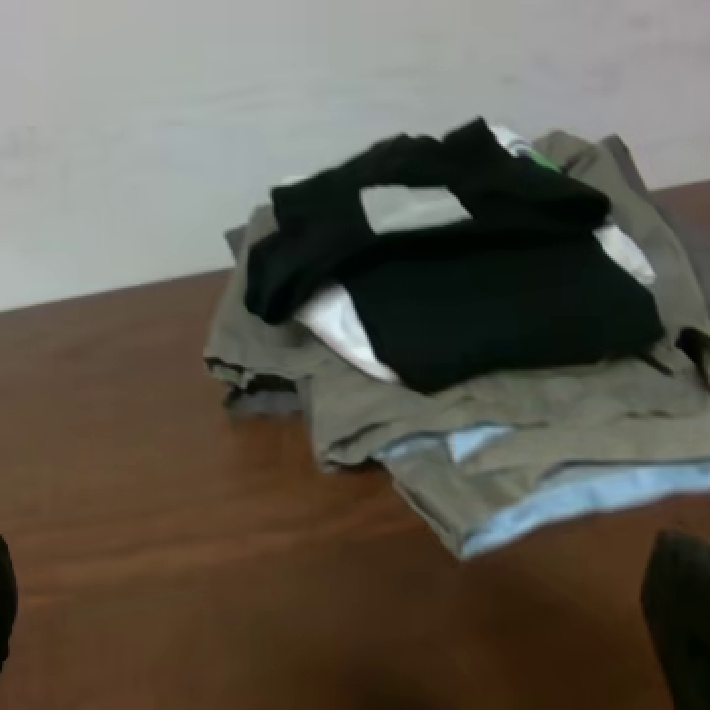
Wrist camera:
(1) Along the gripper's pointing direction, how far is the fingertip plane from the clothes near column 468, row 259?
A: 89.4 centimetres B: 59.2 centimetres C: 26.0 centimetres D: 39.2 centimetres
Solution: C: 26.0 centimetres
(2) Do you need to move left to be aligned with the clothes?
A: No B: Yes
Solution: A: No
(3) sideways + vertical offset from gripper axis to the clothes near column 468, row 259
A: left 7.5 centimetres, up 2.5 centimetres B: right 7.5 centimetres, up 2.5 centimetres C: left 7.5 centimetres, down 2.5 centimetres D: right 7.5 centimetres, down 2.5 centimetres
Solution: D: right 7.5 centimetres, down 2.5 centimetres
